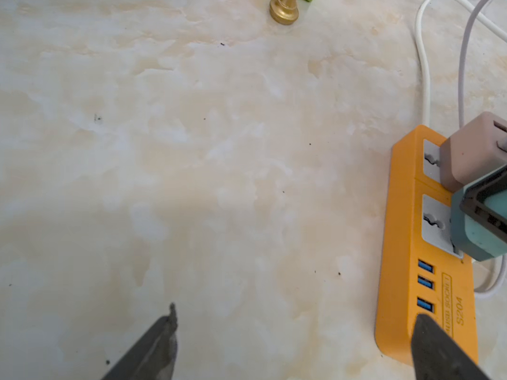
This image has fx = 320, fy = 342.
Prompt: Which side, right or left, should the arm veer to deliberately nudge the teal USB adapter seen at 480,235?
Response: Right

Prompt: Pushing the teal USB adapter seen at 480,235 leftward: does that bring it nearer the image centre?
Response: Yes

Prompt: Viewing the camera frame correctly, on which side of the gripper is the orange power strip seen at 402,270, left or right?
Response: Right

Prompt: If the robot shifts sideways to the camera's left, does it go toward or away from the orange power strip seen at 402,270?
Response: Away from

